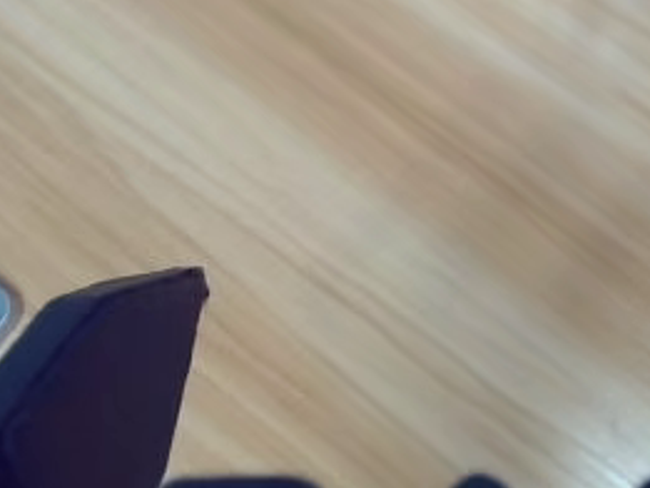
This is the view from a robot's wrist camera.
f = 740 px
* **pixel (521, 424) z-depth:** 301 mm
* **estimated depth of pixel (469, 200):** 327 mm
* **3D dist pixel (434, 53) to pixel (225, 120):** 102 mm
* **pixel (579, 230)/pixel (225, 120) closer to camera:** pixel (579, 230)
* **distance camera to pixel (434, 53):** 345 mm
* **depth at pixel (646, 80):** 314 mm
